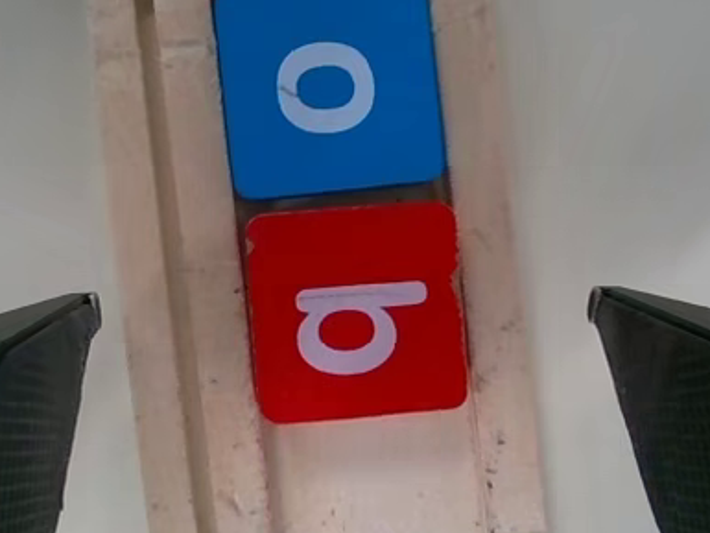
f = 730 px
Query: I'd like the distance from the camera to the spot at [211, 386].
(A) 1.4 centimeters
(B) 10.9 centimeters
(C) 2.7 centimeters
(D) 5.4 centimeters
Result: (B)
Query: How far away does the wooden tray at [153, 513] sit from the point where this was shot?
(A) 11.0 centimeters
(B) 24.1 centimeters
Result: (A)
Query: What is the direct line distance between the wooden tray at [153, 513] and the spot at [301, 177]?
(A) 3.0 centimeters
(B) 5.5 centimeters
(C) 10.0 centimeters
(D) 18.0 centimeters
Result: (B)
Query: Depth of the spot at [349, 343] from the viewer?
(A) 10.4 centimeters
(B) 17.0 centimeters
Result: (A)
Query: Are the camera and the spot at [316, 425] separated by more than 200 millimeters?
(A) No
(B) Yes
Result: (A)
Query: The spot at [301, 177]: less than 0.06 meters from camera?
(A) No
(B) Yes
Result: (A)
